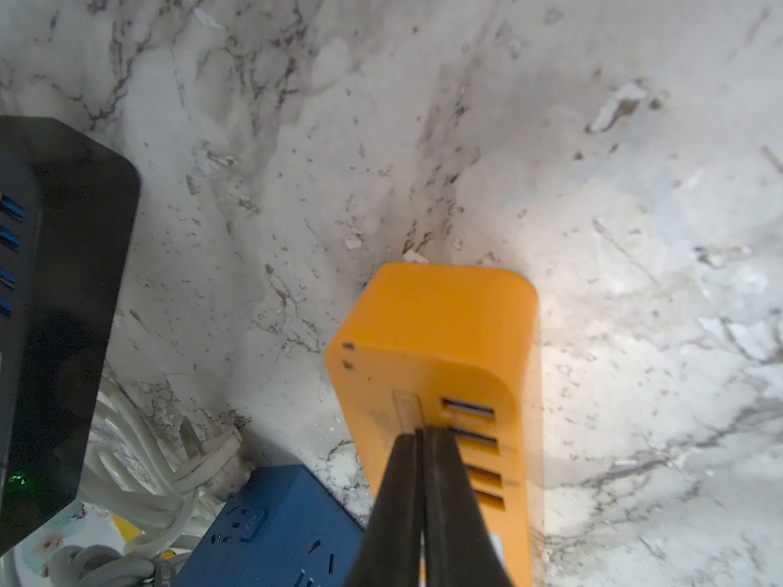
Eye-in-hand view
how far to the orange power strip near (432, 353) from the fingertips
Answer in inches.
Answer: about 1.2 inches
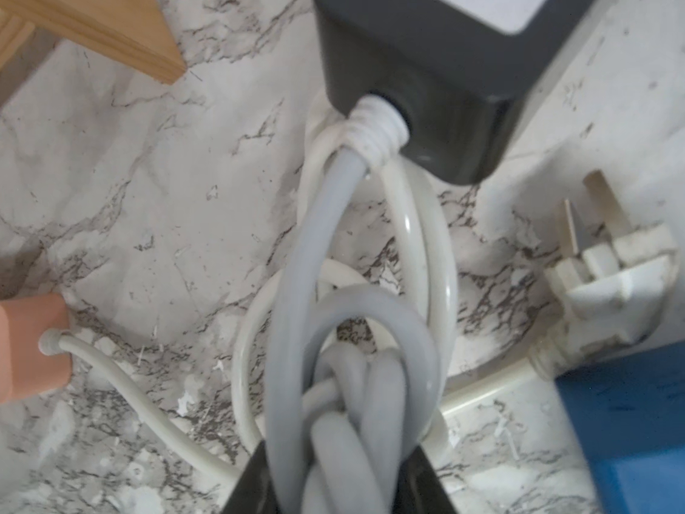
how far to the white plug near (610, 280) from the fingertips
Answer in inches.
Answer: about 3.6 inches
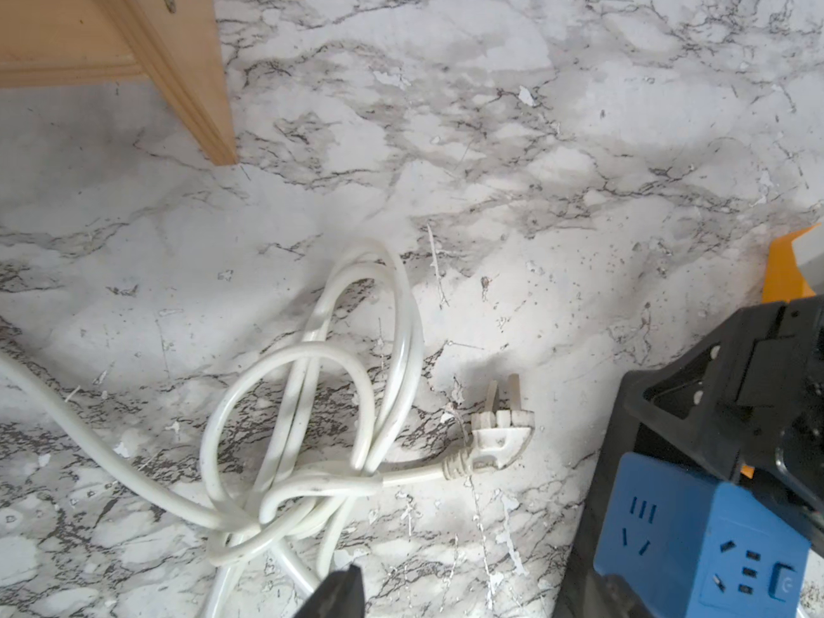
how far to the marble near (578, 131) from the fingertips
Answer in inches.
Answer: about 10.7 inches
